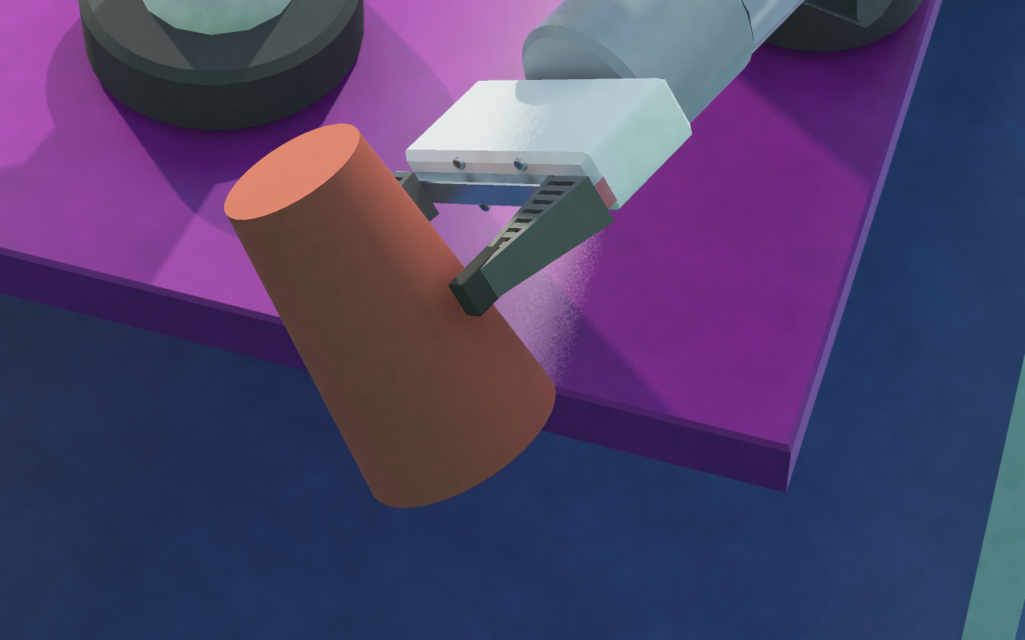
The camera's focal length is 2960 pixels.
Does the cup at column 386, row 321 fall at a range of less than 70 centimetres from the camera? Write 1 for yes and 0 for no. 0
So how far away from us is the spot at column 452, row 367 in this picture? 96.6 centimetres
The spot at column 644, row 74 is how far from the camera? 101.3 centimetres
